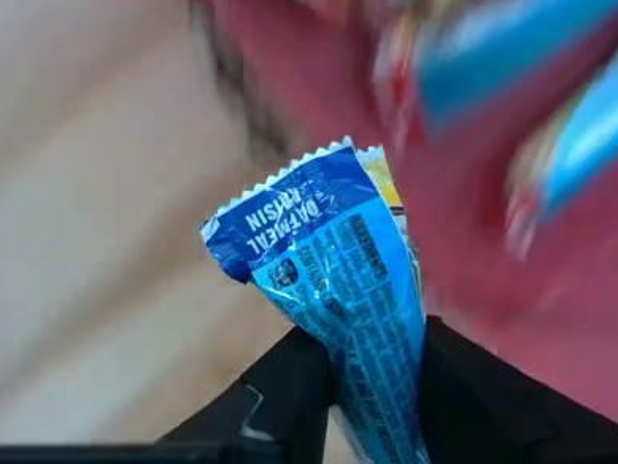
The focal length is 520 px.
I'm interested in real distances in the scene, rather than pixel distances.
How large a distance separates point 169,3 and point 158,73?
2.4cm

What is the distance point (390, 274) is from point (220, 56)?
0.133 metres

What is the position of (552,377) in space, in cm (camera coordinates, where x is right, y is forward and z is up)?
(11.4, 23.6, -6.8)

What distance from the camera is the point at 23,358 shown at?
200 millimetres

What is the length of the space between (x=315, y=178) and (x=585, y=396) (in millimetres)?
224

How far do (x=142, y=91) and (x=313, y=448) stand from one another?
0.150 meters

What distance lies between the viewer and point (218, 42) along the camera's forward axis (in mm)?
186

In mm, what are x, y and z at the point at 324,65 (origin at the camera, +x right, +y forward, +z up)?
(6, 183, 58)

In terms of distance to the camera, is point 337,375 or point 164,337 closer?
point 337,375

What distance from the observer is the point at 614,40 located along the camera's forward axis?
194 millimetres

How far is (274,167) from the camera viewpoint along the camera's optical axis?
19.9 centimetres

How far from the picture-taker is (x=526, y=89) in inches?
7.77

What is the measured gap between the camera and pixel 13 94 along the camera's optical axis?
181 millimetres

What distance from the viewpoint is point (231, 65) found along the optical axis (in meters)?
0.189

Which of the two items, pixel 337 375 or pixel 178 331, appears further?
pixel 178 331

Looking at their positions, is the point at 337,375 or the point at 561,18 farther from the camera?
the point at 561,18

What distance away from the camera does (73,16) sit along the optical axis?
0.179m

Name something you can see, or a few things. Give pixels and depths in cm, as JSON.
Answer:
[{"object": "light blue bar", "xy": [351, 296], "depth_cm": 8.3}]
